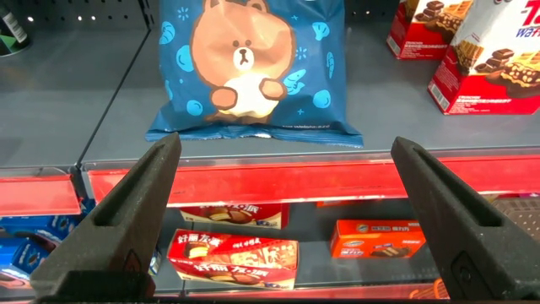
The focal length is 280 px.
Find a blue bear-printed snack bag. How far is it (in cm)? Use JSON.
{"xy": [251, 51], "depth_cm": 22.7}
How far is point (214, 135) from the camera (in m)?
0.273
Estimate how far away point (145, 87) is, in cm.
33.7
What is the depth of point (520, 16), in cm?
22.2
